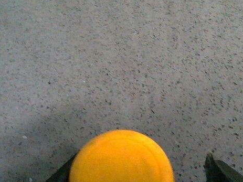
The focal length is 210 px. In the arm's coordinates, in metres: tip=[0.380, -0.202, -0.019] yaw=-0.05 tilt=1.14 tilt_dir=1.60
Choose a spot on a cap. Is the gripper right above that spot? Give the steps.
Cap: pixel (121, 181)
Where the gripper would land: (143, 158)
Error right in the image ≈ -0.006 m
Error up in the image ≈ -0.018 m
Image right, in the arm's axes = (cos(yaw), sin(yaw)) = (cos(-0.05), sin(-0.05)) = (0.999, -0.050)
Image up, in the arm's axes = (-sin(yaw), cos(yaw)) = (0.050, 0.999)
Move = error right × image right + error up × image up = -0.006 × (0.999, -0.050) + (-0.018) × (0.050, 0.999) = (-0.007, -0.018) m
New position = tip + move = (0.380, -0.202) + (-0.007, -0.018) = (0.373, -0.220) m
Length of the move = √((-0.007)² + (-0.018)²) = 0.019 m
Lined up (within 0.02 m)? 0.019 < 0.02, so yes
